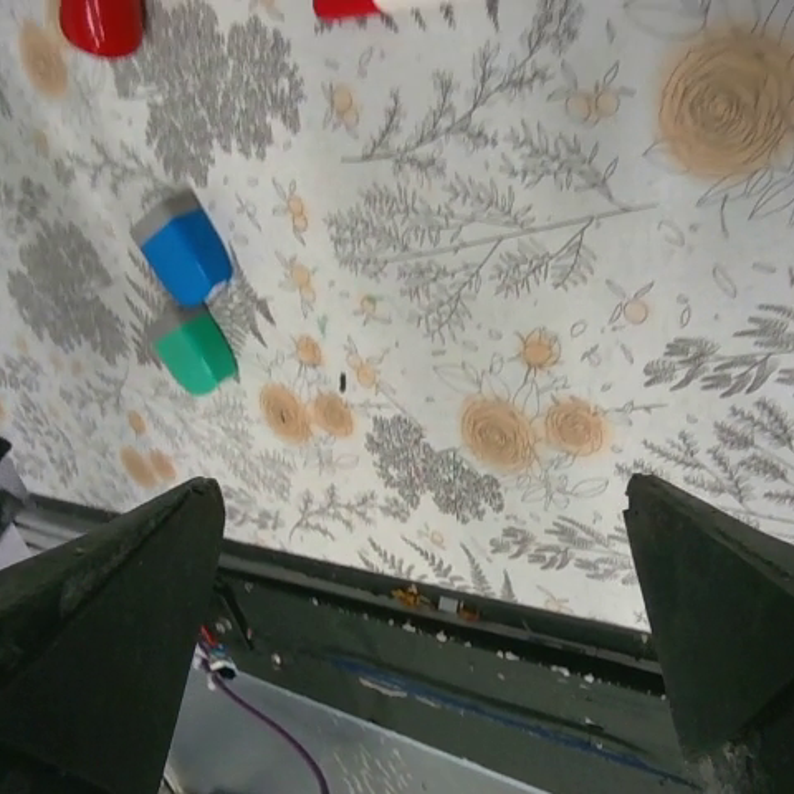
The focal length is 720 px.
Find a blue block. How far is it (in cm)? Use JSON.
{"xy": [174, 232], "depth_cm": 36.9}
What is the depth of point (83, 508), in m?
0.698
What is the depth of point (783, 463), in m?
0.269
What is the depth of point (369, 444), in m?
0.400
